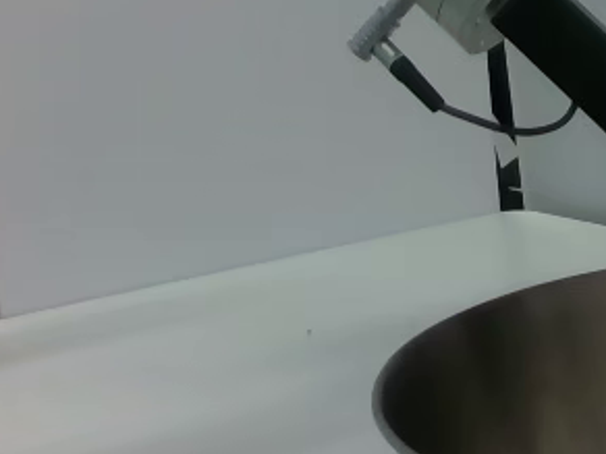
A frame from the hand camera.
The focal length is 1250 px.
the spot at (428,289) distance from lens ... 87.7 centimetres
less depth (the spot at (443,388) vs the spot at (387,216)) ... the spot at (443,388)
the spot at (258,334) vs the spot at (256,446) depth delta ... 19.3 centimetres
depth of the spot at (343,216) ... 103.8 centimetres
